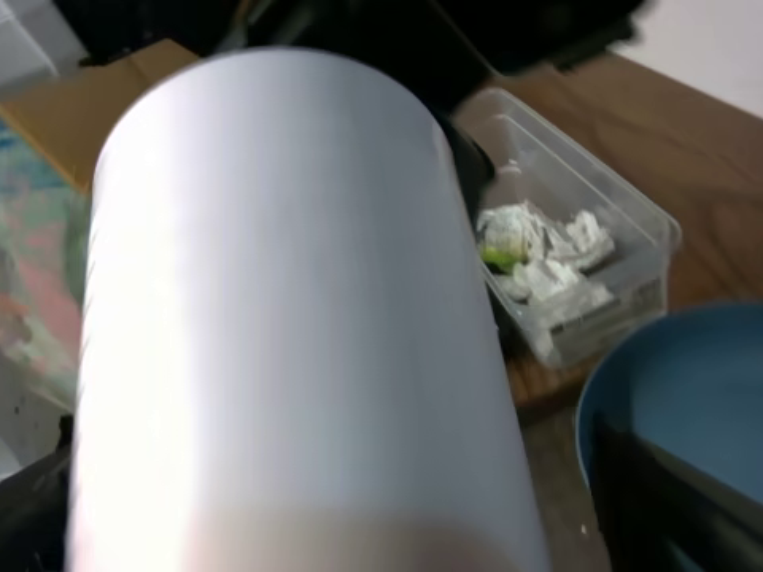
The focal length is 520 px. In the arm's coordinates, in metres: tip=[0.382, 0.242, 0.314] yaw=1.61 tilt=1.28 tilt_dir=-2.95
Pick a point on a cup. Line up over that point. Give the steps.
Cup: pixel (286, 318)
Spot straight below the gripper: (343, 472)
Error right in the image ~ 0.012 m (measured parallel to the ground, though from here the point appears left of the landing spot)
Error up in the image ~ 0.001 m
Image right, in the arm's axes = (cos(yaw), sin(yaw)) = (cos(1.61), sin(1.61)) = (-0.039, 0.999)
Image up, in the arm's axes = (-sin(yaw), cos(yaw)) = (-0.999, -0.039)
Move = error right * image right + error up * image up = 0.012 * (-0.039, 0.999) + 0.001 * (-0.999, -0.039) = (-0.001, 0.012) m
Goal = tip + move = (0.382, 0.242) + (-0.001, 0.012) = (0.381, 0.254) m
Length of the move = sqrt((-0.001)**2 + 0.012**2) = 0.012 m
Lined up already (within 0.02 m)? 0.012 < 0.02, so yes
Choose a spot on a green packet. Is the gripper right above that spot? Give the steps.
Green packet: pixel (499, 256)
Spot straight below the gripper: (343, 472)
Error right in the image ~ 0.024 m
Error up in the image ~ 0.343 m
Image right, in the arm's axes = (cos(yaw), sin(yaw)) = (cos(1.61), sin(1.61)) = (-0.039, 0.999)
Image up, in the arm's axes = (-sin(yaw), cos(yaw)) = (-0.999, -0.039)
Move = error right * image right + error up * image up = 0.024 * (-0.039, 0.999) + 0.343 * (-0.999, -0.039) = (-0.344, 0.011) m
Goal = tip + move = (0.382, 0.242) + (-0.344, 0.011) = (0.038, 0.253) m
Length of the move = sqrt((-0.344)**2 + 0.011**2) = 0.344 m
Lined up (within 0.02 m)? 0.344 >= 0.02, so no
